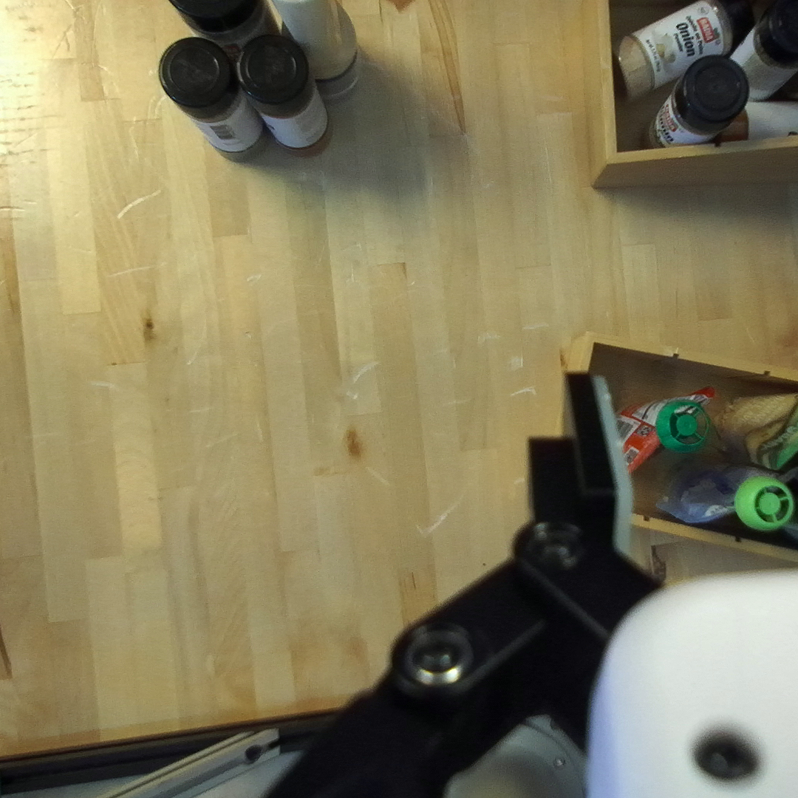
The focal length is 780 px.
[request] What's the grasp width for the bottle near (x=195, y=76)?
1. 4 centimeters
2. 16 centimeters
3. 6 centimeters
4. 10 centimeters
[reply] 1
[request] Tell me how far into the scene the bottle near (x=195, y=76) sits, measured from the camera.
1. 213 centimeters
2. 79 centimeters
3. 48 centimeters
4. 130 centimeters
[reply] 3
